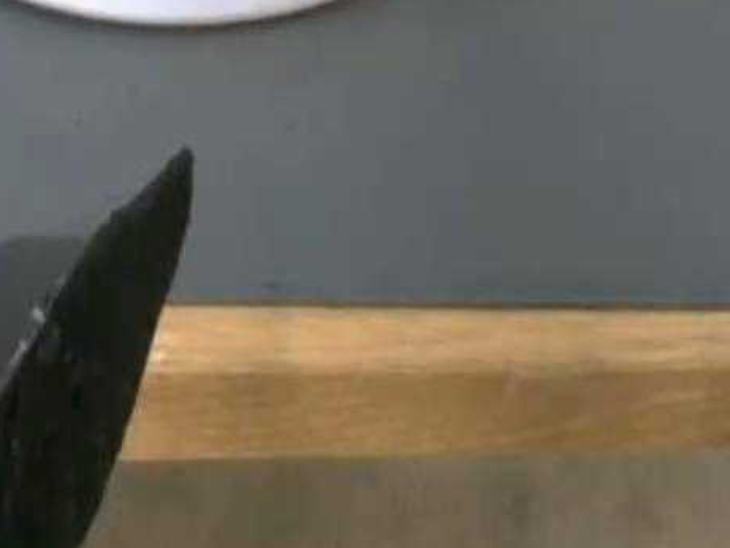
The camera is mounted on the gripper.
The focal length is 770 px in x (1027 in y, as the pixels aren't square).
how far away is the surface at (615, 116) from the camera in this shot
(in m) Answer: approx. 0.217 metres
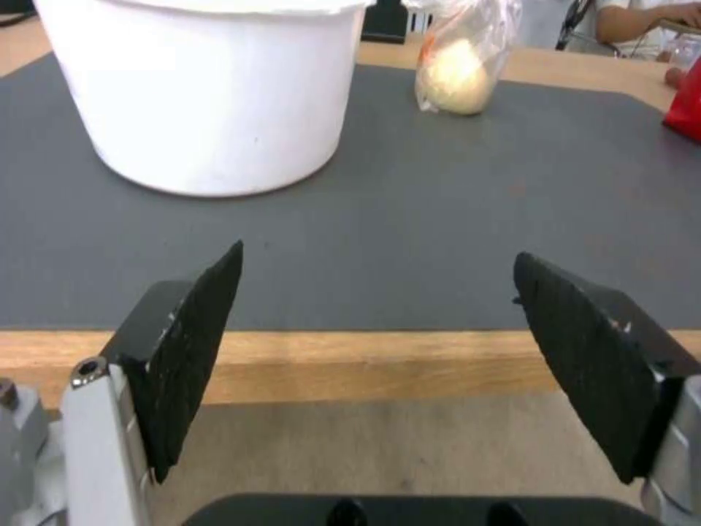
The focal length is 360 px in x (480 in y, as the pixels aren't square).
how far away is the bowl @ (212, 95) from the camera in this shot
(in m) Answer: approx. 0.184 metres
